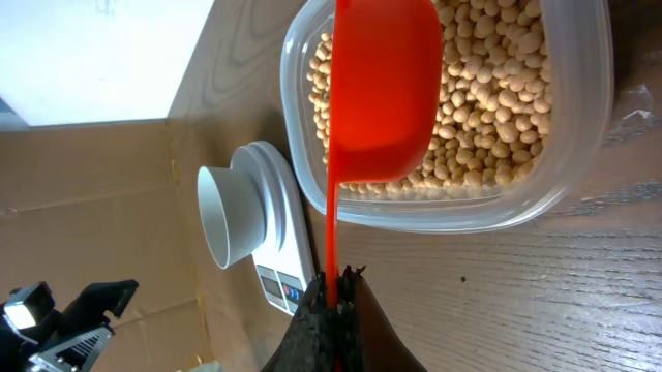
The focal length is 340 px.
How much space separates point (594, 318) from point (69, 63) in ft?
2.72

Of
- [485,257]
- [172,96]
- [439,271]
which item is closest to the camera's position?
[485,257]

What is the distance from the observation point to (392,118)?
0.09 metres

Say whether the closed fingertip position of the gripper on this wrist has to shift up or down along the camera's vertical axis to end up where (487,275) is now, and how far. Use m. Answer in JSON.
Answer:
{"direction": "down", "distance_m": 0.019}

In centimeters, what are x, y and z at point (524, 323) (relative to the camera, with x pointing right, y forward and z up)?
(10.9, 18.3, -7.7)

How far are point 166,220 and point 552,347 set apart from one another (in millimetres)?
1124

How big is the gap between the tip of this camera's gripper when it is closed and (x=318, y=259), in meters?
0.28

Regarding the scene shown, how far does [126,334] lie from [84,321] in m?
0.63

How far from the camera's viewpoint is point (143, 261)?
3.436 ft

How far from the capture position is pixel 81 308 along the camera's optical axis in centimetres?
49.7

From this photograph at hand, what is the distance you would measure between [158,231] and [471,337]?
1.07m

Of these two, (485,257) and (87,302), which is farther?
(87,302)

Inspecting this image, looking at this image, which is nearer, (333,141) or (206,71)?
(333,141)

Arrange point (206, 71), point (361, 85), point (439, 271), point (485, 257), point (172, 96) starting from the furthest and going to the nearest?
point (172, 96) → point (206, 71) → point (439, 271) → point (485, 257) → point (361, 85)

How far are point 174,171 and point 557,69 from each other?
1.17 m

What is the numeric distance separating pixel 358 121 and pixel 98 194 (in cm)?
114.9

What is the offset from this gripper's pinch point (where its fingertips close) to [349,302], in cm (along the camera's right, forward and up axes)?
(0.5, -1.9, 0.8)

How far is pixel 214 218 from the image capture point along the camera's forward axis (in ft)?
1.43

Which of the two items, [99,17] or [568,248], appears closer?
[568,248]

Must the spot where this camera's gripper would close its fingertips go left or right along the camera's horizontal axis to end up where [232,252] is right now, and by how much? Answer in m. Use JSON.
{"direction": "left", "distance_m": 0.100}

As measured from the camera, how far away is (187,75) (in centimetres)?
74.8

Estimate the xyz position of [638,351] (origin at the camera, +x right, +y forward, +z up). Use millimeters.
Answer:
(133, 143, -72)

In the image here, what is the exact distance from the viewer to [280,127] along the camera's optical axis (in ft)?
1.29

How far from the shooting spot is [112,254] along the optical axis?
100.7cm

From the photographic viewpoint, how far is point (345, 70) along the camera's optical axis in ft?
0.29

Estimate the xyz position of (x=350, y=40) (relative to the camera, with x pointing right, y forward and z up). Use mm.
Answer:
(6, 89, 38)

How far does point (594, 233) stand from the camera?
14.9 centimetres
